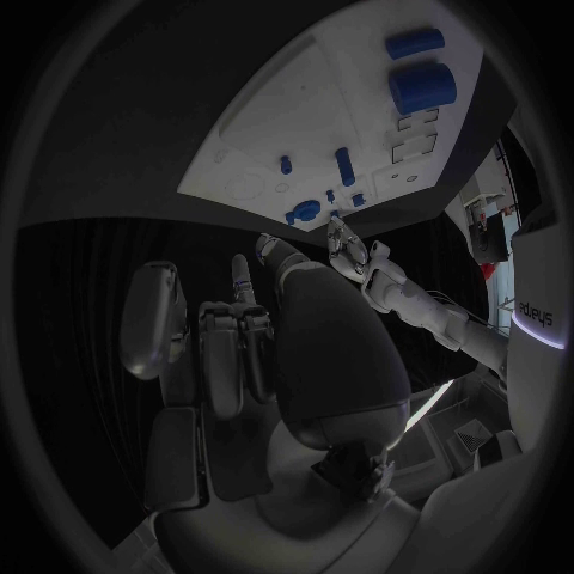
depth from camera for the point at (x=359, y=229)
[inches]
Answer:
22.2 inches
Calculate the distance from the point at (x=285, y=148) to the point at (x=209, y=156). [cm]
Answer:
8.8 centimeters
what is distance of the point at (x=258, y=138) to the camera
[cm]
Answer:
13.5 centimeters
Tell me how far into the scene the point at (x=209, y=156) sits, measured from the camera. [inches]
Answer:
6.0 inches
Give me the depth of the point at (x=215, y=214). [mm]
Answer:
292 millimeters
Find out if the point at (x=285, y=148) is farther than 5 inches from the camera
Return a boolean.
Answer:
true
